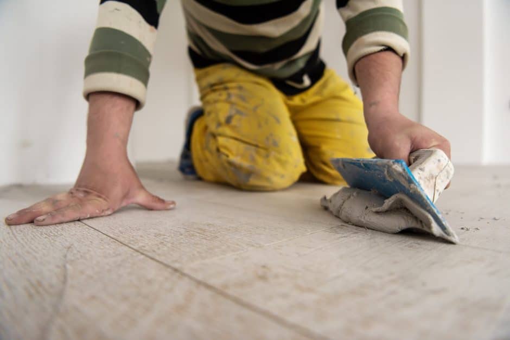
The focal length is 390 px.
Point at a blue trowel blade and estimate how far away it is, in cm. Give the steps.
Pixel: (388, 182)
Opposite edges: (332, 158), (456, 235)
Apparent span = sqrt((456 - 332)^2 + (235 - 158)^2) = 146 px
True span ≈ 19.9 cm
Depth = focal length * true span / apparent span = 390 * 19.9 / 146 = 53.2 cm
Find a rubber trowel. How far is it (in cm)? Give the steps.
Pixel: (394, 193)
Opposite edges: (323, 197), (440, 193)
Apparent span = sqrt((440 - 323)^2 + (197 - 193)^2) = 117 px
True span ≈ 16.1 cm
Depth = focal length * true span / apparent span = 390 * 16.1 / 117 = 53.7 cm
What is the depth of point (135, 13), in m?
0.705
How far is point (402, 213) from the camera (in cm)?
52.9
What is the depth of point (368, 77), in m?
0.715
